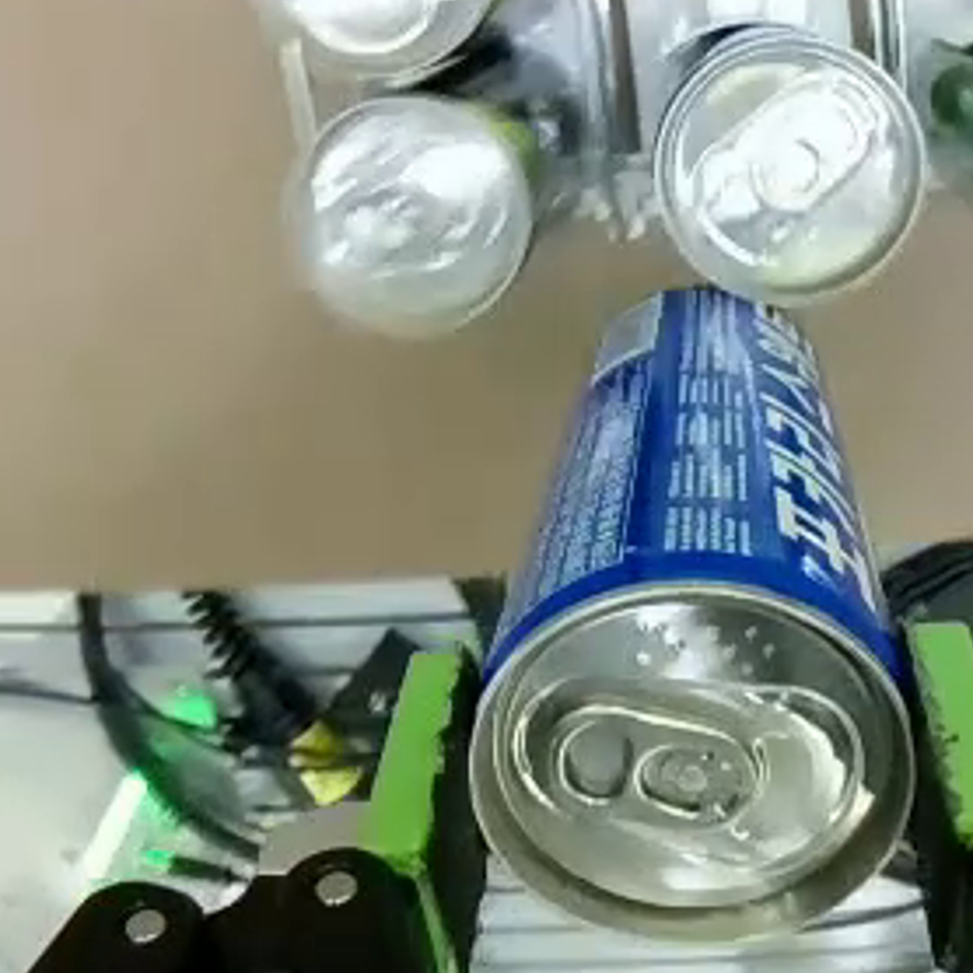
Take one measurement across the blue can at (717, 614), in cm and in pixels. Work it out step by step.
Actual size ≈ 4.2 cm
Edges: (505, 614), (887, 614)
Size in the image = 887 − 505 = 382 px
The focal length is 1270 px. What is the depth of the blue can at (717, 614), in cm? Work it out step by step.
Distance = focal length × actual size ÷ size in the image = 1270 × 4.2 ÷ 382 = 14.0 cm
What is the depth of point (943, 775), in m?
0.116
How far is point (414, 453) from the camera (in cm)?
42.2
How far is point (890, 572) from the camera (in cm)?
56.9
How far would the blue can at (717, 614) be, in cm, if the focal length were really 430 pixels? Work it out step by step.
Distance = focal length × actual size ÷ size in the image = 430 × 4.2 ÷ 382 = 4.7 cm
